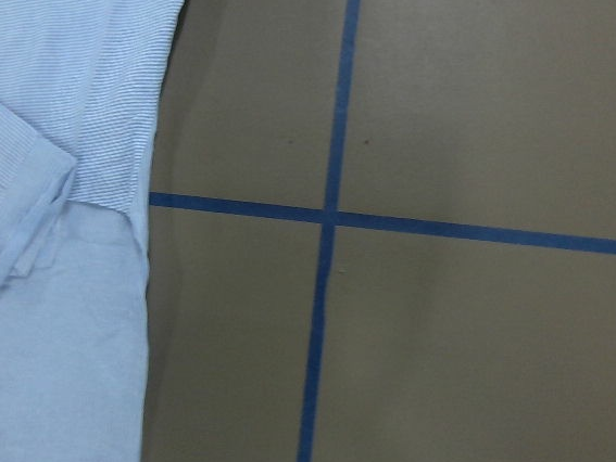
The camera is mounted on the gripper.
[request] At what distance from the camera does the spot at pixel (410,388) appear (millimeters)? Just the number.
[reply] 346
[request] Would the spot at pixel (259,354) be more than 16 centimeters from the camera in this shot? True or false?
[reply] true
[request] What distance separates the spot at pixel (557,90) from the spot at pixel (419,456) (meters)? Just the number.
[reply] 0.270
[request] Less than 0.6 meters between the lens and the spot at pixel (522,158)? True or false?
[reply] true
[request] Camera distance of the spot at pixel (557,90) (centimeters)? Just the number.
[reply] 35.5
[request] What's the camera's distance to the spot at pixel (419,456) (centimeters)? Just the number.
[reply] 34.2
